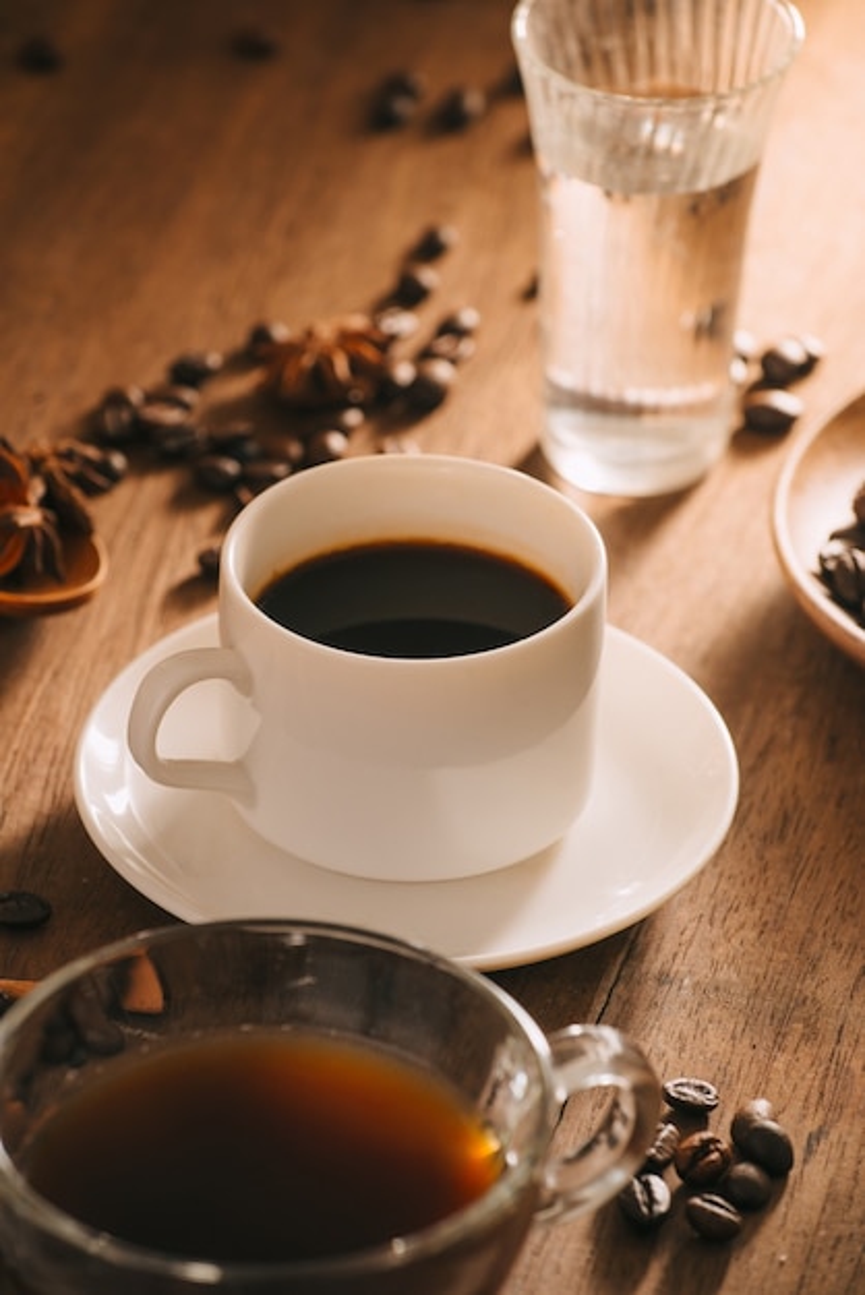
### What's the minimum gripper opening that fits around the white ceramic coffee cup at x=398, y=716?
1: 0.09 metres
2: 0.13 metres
1

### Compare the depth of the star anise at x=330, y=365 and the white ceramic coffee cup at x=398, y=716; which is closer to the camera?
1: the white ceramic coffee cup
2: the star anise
1

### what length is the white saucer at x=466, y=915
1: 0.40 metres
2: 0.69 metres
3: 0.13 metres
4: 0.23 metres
3

